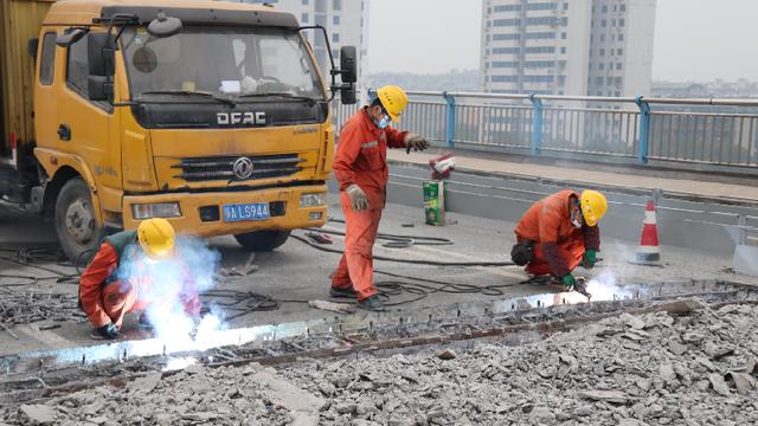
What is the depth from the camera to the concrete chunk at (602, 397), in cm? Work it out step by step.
Edge pixels: (581, 395), (628, 397)
Actual size parallel to the image plane ≈ 29.2 cm
Apparent size = √((628 - 581)² + (397 - 395)²) = 47 px
Focal length ≈ 1060 px
Distance = focal length · actual size / apparent size = 1060 · 29.2 / 47 = 658.6 cm
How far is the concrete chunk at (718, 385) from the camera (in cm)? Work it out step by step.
Edge pixels: (713, 372), (725, 395)
Actual size parallel to the image plane ≈ 16.6 cm
Apparent size = √((725 - 713)² + (395 - 372)²) = 26 px
Distance = focal length · actual size / apparent size = 1060 · 16.6 / 26 = 676.8 cm
